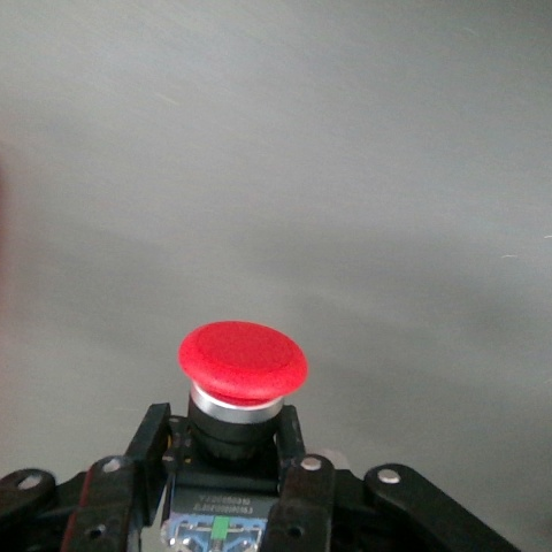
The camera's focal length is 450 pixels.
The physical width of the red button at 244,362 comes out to 0.04 m.
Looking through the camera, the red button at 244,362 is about 0.12 m away.
